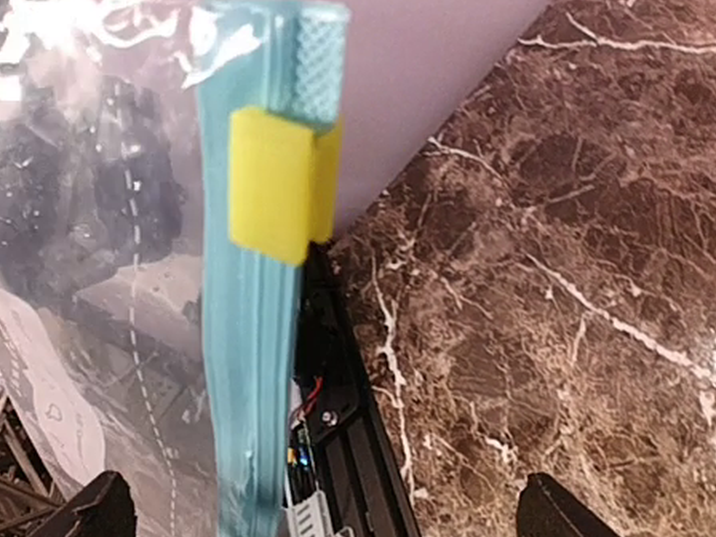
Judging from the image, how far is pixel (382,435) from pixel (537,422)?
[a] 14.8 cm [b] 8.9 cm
a
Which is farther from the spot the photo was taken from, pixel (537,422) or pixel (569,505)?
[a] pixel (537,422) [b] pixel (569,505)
a
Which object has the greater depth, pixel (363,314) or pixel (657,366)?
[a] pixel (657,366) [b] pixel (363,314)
b
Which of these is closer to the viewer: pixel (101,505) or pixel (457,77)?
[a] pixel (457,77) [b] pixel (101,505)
b
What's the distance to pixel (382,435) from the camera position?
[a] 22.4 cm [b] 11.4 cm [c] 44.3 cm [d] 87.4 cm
c
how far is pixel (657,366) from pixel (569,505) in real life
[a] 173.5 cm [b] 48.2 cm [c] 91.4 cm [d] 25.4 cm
d
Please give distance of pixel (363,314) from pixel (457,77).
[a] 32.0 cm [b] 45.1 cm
a
